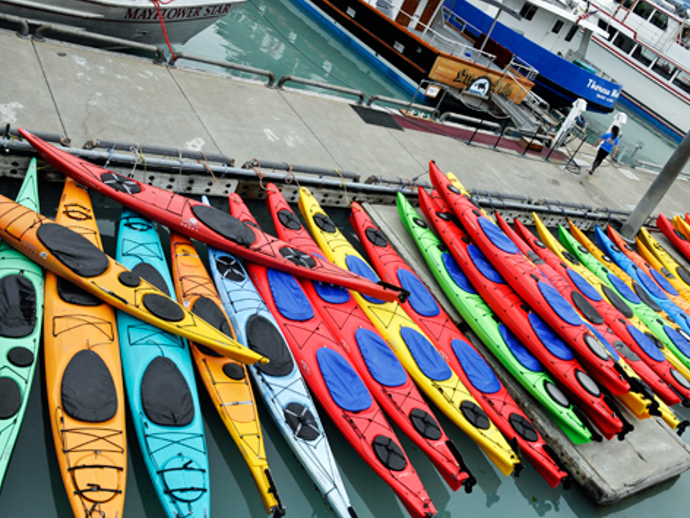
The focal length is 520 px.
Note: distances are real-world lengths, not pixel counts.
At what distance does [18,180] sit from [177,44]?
6.99m

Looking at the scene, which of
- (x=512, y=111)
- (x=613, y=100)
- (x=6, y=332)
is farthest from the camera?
(x=613, y=100)

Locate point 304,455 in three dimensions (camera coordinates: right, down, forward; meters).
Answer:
(-0.38, 1.88, 4.96)

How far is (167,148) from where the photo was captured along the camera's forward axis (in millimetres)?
7719

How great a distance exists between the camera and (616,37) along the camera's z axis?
2852cm

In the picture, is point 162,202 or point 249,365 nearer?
point 249,365

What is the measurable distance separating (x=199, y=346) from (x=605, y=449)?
511cm

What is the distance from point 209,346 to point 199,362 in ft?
0.96

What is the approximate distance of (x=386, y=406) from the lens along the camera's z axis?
5.71 metres

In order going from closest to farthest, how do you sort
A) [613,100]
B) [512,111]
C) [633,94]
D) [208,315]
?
1. [208,315]
2. [512,111]
3. [613,100]
4. [633,94]

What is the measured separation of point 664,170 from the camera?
10430mm

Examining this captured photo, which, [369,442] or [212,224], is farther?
[212,224]

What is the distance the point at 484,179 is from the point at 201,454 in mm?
8908

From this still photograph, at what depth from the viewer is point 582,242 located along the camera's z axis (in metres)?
10.4

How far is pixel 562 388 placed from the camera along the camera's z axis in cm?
678

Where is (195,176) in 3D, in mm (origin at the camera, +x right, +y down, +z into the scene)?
(-2222, -1229, 7844)

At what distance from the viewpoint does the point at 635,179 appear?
1523 centimetres

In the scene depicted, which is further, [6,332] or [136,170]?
[136,170]

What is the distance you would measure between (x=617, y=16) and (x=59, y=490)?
3452 centimetres

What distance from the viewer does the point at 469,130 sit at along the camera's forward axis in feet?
45.7

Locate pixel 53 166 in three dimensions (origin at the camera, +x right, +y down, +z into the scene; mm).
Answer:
(-3721, -1187, 6850)

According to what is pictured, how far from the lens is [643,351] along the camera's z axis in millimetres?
7609

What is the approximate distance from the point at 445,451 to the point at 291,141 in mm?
6266
